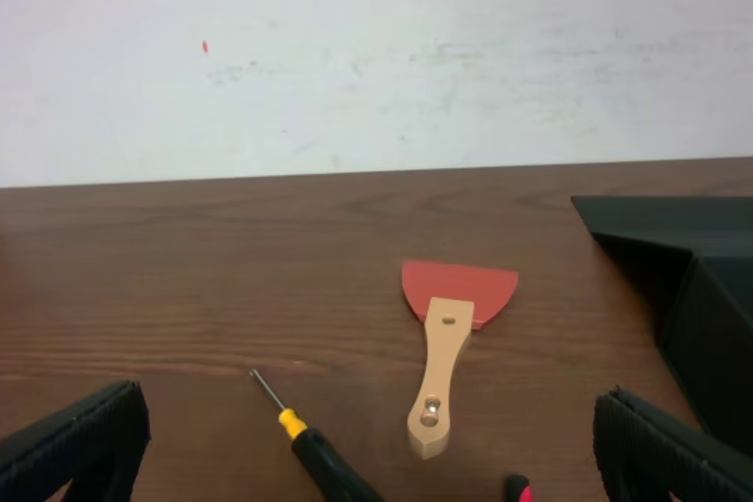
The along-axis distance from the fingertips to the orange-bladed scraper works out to 24.0 centimeters.
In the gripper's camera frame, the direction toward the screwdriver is down.
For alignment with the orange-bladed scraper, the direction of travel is right.
